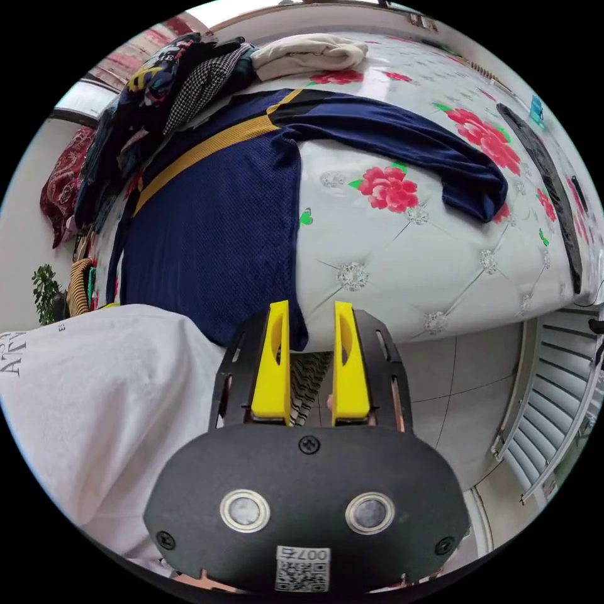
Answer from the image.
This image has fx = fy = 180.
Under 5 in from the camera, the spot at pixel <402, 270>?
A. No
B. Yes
A
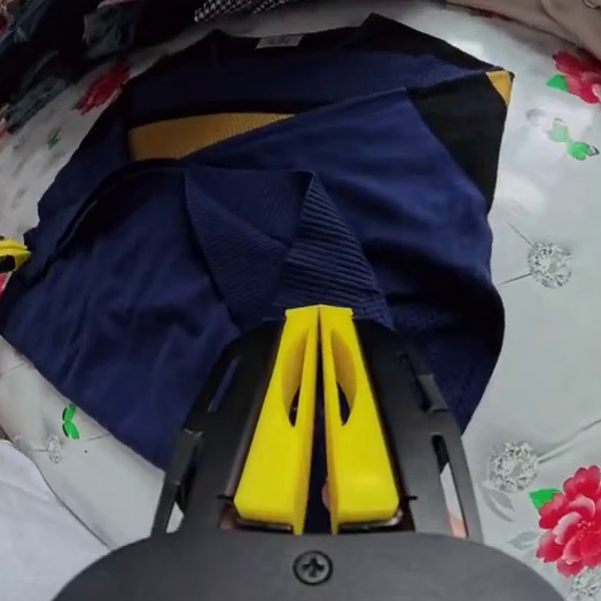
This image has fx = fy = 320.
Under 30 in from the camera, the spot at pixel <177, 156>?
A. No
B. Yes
B
